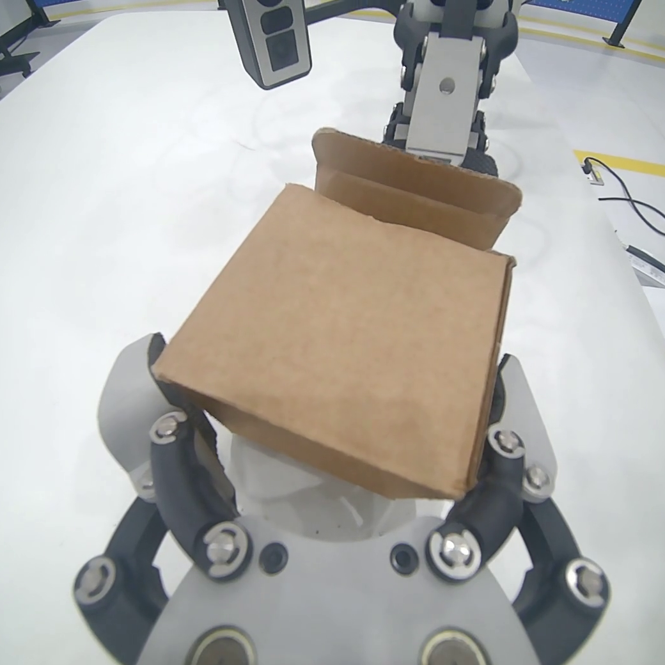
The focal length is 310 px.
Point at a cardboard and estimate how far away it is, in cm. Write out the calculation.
Position in the image: (343, 343)
Edge pixels: (221, 272), (497, 354)
Size in the image = sqrt((497 - 221)^2 + (354 - 272)^2) = 288 px
Real size ≈ 8.4 cm
Distance = focal length * real size / size in the image = 310 * 8.4 / 288 = 9.0 cm
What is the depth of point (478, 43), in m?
0.113
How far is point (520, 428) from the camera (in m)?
0.087
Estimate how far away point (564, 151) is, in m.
0.281
